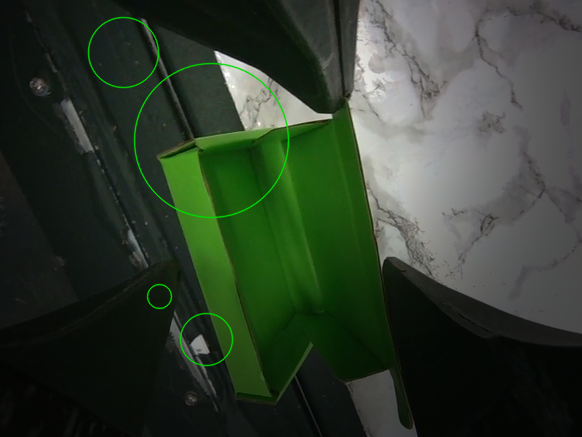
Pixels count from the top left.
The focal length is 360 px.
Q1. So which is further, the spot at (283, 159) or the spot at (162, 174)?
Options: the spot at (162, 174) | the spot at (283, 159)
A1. the spot at (162, 174)

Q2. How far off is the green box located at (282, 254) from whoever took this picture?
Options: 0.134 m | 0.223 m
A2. 0.223 m

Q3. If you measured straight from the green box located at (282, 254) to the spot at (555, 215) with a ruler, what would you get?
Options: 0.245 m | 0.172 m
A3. 0.172 m

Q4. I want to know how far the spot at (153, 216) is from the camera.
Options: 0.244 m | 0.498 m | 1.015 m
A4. 0.244 m

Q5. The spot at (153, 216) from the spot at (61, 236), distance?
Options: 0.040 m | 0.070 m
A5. 0.070 m

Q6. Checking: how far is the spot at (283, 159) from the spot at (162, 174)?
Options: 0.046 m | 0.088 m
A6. 0.088 m

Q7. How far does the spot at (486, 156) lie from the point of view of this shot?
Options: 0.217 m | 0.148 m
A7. 0.217 m

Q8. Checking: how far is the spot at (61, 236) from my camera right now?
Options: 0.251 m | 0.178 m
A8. 0.251 m

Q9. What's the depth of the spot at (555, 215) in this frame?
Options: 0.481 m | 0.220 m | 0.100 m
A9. 0.220 m

